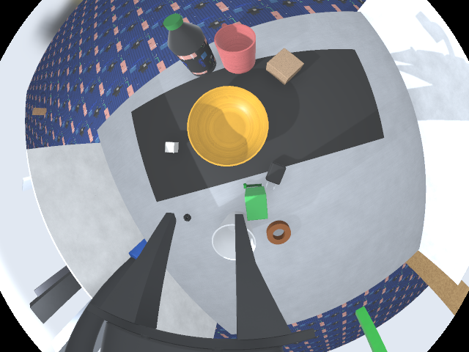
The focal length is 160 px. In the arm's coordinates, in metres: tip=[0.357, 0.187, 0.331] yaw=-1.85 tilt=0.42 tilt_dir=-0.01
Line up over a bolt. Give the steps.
Bolt: at (248, 185)
Spot straight below the gripper: (234, 170)
Error right in the picture ≈ 0.033 m
Error up in the picture ≈ -0.033 m
Picture right, in the arm's axes = (cos(yaw), sin(yaw)) = (cos(-1.85), sin(-1.85)) = (-0.276, -0.961)
Picture up, in the arm's axes = (-sin(yaw), cos(yaw)) = (0.961, -0.276)
Move = error right × picture right + error up × picture up = 0.033 × (-0.276, -0.961) + (-0.033) × (0.961, -0.276) = (-0.041, -0.023) m
Goal = tip + move = (0.357, 0.187) + (-0.041, -0.023) = (0.316, 0.164) m
Distance to move = √((-0.041)² + (-0.023)²) = 0.047 m
Lined up to begin with (within 0.02 m)? 0.047 ≥ 0.02, so no
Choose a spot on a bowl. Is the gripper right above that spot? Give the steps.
Bowl: at (227, 126)
Spot straight below the gripper: (234, 170)
Error right in the picture ≈ -0.016 m
Error up in the picture ≈ 0.103 m
Picture right, in the arm's axes = (cos(yaw), sin(yaw)) = (cos(-1.85), sin(-1.85)) = (-0.276, -0.961)
Picture up, in the arm's axes = (-sin(yaw), cos(yaw)) = (0.961, -0.276)
Move = error right × picture right + error up × picture up = -0.016 × (-0.276, -0.961) + 0.103 × (0.961, -0.276) = (0.103, -0.013) m
Goal = tip + move = (0.357, 0.187) + (0.103, -0.013) = (0.460, 0.174) m
Distance to move = √(0.103² + (-0.013)²) = 0.104 m
Lined up (within 0.02 m)? 0.104 ≥ 0.02, so no
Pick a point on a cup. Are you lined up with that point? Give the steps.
Cup: at (227, 236)
Spot straight below the gripper: (234, 170)
Error right in the picture ≈ -0.014 m
Error up in the picture ≈ -0.157 m
Picture right, in the arm's axes = (cos(yaw), sin(yaw)) = (cos(-1.85), sin(-1.85)) = (-0.276, -0.961)
Picture up, in the arm's axes = (-sin(yaw), cos(yaw)) = (0.961, -0.276)
Move = error right × picture right + error up × picture up = -0.014 × (-0.276, -0.961) + (-0.157) × (0.961, -0.276) = (-0.147, 0.057) m
Goal = tip + move = (0.357, 0.187) + (-0.147, 0.057) = (0.210, 0.244) m
Distance to move = √((-0.147)² + 0.057²) = 0.158 m
Lined up (within 0.02 m)? 0.158 ≥ 0.02, so no
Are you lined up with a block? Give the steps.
Block: at (256, 203)
Spot straight below the gripper: (234, 170)
Error right in the picture ≈ 0.050 m
Error up in the picture ≈ -0.054 m
Picture right, in the arm's axes = (cos(yaw), sin(yaw)) = (cos(-1.85), sin(-1.85)) = (-0.276, -0.961)
Picture up, in the arm's axes = (-sin(yaw), cos(yaw)) = (0.961, -0.276)
Move = error right × picture right + error up × picture up = 0.050 × (-0.276, -0.961) + (-0.054) × (0.961, -0.276) = (-0.066, -0.033) m
Goal = tip + move = (0.357, 0.187) + (-0.066, -0.033) = (0.291, 0.154) m
Distance to move = √((-0.066)² + (-0.033)²) = 0.074 m
Lined up (within 0.02 m)? 0.074 ≥ 0.02, so no
